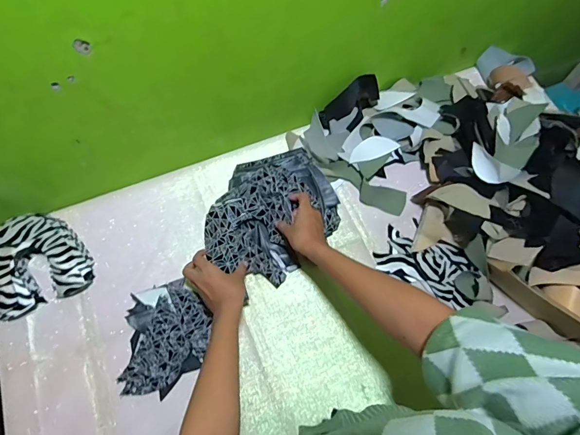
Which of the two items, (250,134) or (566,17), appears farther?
(566,17)

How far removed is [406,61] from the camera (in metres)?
0.82

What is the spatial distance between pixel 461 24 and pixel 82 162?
2.550ft

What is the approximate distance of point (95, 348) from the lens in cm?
68.4

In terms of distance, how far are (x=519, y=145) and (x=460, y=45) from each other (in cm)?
27.4

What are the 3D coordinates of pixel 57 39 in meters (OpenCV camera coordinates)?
(-0.300, -0.230, 0.490)

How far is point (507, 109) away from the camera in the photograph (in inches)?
29.85

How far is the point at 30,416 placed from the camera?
2.073 ft

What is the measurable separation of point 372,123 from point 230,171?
0.31m

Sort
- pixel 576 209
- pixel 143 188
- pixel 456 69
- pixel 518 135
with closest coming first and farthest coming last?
pixel 576 209 < pixel 518 135 < pixel 143 188 < pixel 456 69

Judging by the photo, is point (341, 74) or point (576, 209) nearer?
point (576, 209)

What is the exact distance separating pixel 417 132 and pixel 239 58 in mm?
374

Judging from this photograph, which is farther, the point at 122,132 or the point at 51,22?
the point at 122,132

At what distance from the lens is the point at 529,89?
2.680ft

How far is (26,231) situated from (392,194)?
699 mm

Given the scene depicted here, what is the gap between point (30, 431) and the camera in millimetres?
623

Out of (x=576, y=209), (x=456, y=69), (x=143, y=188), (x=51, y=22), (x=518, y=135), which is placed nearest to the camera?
(x=51, y=22)

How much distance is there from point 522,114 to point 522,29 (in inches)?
10.02

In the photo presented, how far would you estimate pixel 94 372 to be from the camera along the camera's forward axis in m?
0.67

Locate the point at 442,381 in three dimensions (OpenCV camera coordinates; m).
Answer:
(0.146, 0.158, 0.379)

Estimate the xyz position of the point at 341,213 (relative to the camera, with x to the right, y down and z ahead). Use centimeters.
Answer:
(10.2, -0.8, 78.6)

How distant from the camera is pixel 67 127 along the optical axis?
0.61 m

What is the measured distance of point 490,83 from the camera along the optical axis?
2.844 ft
